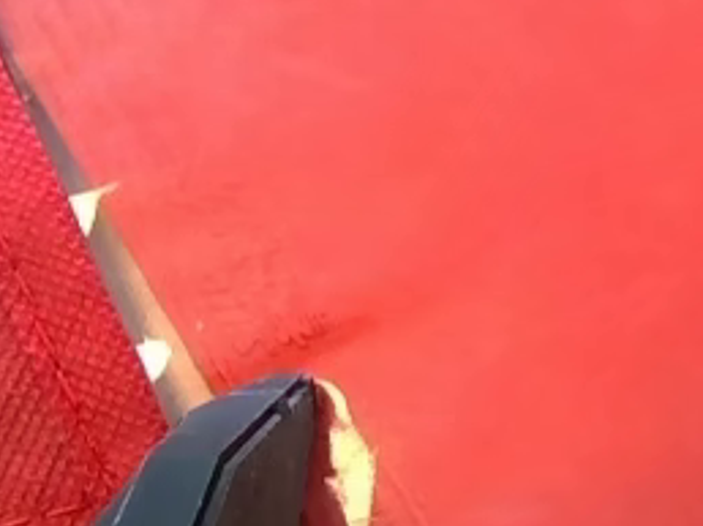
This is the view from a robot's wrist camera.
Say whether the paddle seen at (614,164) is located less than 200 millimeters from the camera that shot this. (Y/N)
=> Y.
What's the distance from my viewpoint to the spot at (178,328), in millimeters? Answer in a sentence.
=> It's 131 millimeters away.
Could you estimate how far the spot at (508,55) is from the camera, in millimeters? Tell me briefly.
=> Estimated at 141 millimeters.
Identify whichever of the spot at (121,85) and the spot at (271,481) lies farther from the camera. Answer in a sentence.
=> I think the spot at (121,85).
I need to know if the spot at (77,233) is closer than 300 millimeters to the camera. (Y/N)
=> Y.
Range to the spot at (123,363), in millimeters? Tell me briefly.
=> Looks like 122 millimeters.
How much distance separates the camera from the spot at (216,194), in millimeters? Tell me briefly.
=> Approximately 138 millimeters.
